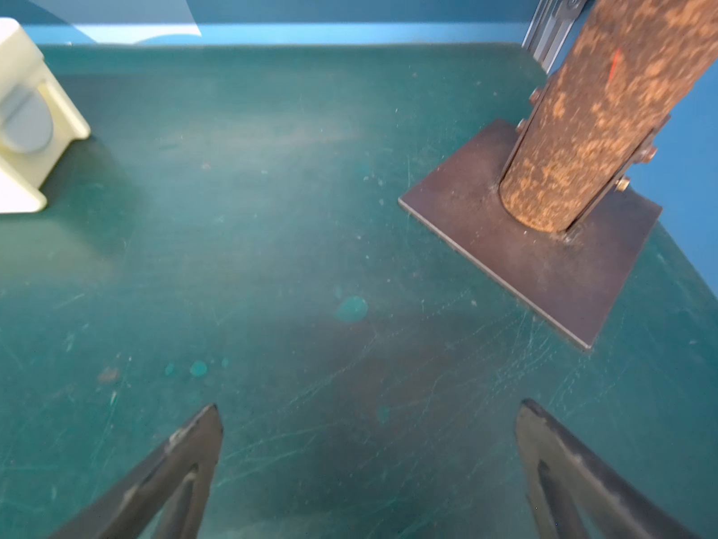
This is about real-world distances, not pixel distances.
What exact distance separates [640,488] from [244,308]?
22.2cm

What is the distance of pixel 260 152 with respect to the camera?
0.836ft

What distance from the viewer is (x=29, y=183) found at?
20.5cm

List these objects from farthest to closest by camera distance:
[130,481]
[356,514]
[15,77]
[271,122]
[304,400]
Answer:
[271,122] > [15,77] > [304,400] > [356,514] > [130,481]

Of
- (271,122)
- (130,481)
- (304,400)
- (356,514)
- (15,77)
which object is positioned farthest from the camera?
(271,122)

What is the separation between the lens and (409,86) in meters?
0.32

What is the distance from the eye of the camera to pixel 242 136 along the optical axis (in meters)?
0.27

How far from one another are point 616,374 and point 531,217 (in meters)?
0.10

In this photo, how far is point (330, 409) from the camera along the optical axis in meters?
0.16

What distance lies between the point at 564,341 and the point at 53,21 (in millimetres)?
552

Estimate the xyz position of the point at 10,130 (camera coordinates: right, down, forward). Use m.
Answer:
(-0.214, -0.079, 0.182)

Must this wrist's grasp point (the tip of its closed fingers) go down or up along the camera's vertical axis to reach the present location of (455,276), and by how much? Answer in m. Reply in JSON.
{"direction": "up", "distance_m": 0.044}

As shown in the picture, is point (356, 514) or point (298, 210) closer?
point (356, 514)

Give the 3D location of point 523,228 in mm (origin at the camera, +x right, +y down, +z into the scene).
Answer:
(123, -29, 225)

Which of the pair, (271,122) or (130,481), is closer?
(130,481)

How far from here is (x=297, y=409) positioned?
0.16m

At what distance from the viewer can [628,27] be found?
130 millimetres

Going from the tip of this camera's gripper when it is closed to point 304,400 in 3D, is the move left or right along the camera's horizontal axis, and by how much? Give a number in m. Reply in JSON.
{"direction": "left", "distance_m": 0.030}

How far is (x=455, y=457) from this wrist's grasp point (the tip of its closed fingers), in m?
0.08

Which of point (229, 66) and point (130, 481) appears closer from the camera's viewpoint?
point (130, 481)

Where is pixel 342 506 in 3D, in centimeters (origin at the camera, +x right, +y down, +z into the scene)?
(-0.8, 10.0, 13.9)

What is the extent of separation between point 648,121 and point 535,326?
0.378 feet

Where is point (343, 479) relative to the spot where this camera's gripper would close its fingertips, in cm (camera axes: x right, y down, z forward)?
(-0.8, 4.4, 4.7)

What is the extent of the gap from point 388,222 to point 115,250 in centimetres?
18.6

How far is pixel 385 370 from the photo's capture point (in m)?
0.17

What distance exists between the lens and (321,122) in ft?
0.92

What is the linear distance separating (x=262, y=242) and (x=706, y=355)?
28.6 centimetres
